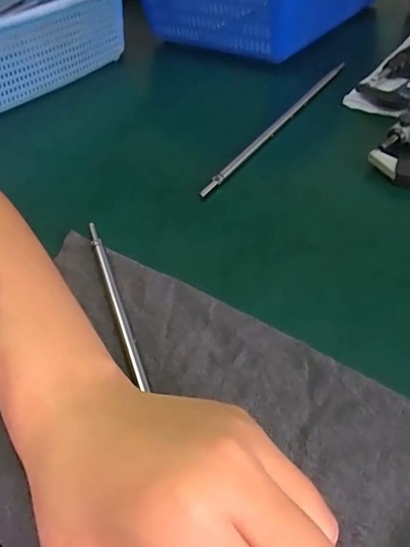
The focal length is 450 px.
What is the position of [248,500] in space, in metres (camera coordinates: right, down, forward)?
(0.012, 0.065, 0.131)

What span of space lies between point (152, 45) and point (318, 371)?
0.492 m

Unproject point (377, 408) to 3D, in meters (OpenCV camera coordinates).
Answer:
(0.076, 0.059, 0.202)

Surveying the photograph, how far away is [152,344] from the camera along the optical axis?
9.33 inches

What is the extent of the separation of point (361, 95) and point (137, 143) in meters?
0.300

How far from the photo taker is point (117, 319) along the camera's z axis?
0.246 m

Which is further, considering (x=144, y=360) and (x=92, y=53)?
(x=92, y=53)

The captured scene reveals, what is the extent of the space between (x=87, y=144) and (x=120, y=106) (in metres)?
0.071

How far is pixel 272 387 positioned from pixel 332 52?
0.448 metres

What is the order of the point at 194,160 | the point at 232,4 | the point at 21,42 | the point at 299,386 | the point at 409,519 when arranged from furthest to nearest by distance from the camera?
the point at 194,160, the point at 232,4, the point at 21,42, the point at 299,386, the point at 409,519

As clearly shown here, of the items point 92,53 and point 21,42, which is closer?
point 21,42

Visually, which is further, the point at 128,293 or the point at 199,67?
the point at 199,67

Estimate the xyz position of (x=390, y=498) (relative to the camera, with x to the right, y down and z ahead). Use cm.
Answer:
(7.3, 8.8, 18.1)

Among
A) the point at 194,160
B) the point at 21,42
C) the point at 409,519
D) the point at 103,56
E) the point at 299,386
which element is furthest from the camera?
the point at 194,160

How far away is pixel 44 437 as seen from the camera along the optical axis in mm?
165

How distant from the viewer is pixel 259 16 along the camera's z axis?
453 millimetres

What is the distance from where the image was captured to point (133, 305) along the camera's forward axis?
0.850 ft

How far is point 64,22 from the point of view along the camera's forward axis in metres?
0.427

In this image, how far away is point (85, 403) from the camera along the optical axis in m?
0.172

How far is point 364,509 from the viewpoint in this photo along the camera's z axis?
179 mm

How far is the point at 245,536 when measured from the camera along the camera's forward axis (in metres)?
0.128

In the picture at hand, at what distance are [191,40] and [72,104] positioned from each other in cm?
16.6
